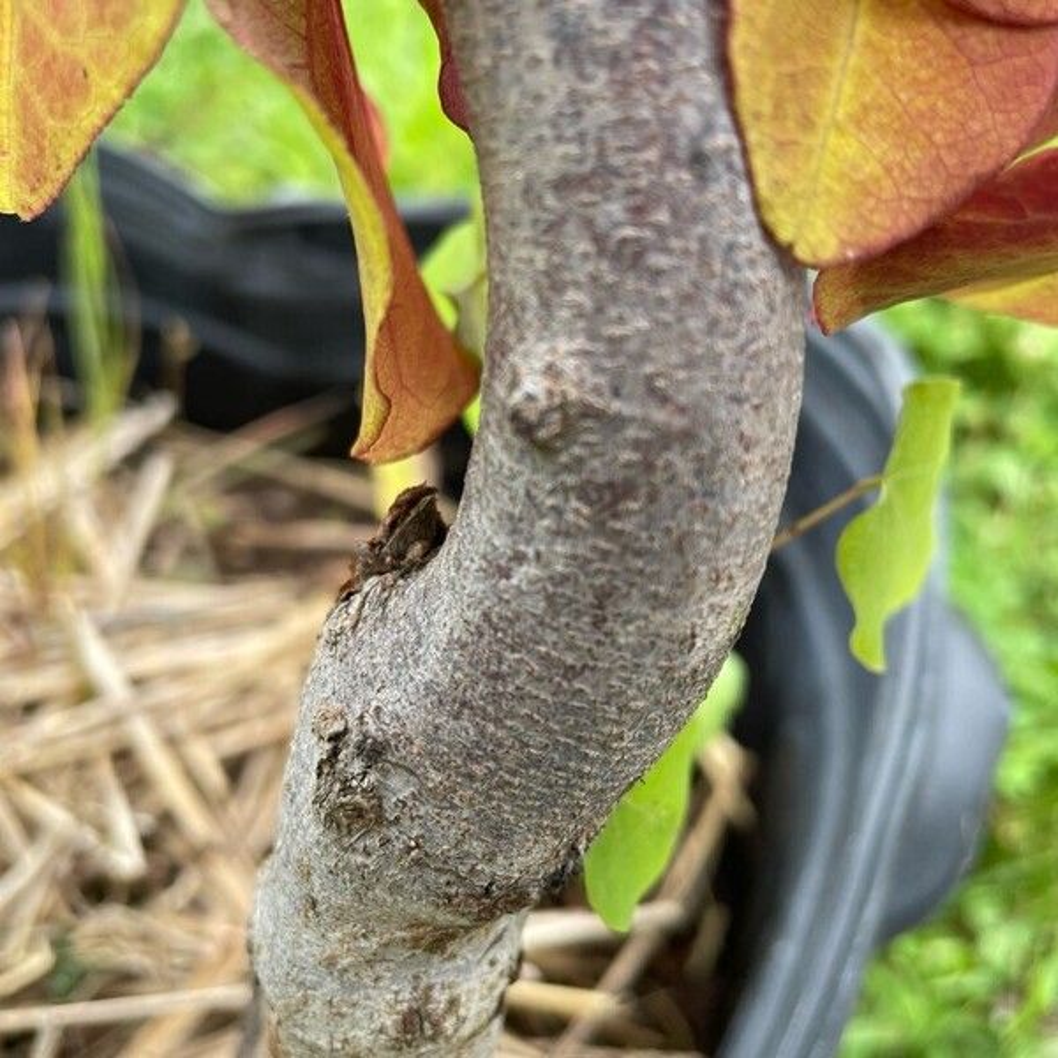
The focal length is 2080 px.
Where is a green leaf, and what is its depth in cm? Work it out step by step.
Pixel: (896, 521)
Edges: (857, 658), (938, 376)
Apparent size = √((938 − 857)² + (658 − 376)²) = 293 px
Real size ≈ 3.6 cm
Distance from the camera = focal length × real size ÷ apparent size = 2080 × 3.6 ÷ 293 = 25.6 cm
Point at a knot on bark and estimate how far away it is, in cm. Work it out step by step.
Pixel: (346, 771)
Edges: (339, 706), (355, 833)
Apparent size = √((355 − 339)² + (833 − 706)²) = 128 px
Real size ≈ 1.4 cm
Distance from the camera = focal length × real size ÷ apparent size = 2080 × 1.4 ÷ 128 = 22.8 cm
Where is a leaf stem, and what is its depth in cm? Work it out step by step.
Pixel: (826, 510)
Edges: (773, 545), (880, 475)
Apparent size = √((880 − 773)² + (545 − 475)²) = 128 px
Real size ≈ 1.7 cm
Distance from the camera = focal length × real size ÷ apparent size = 2080 × 1.7 ÷ 128 = 27.6 cm
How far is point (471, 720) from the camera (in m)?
0.215
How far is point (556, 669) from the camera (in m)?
0.208
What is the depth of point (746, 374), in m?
0.196
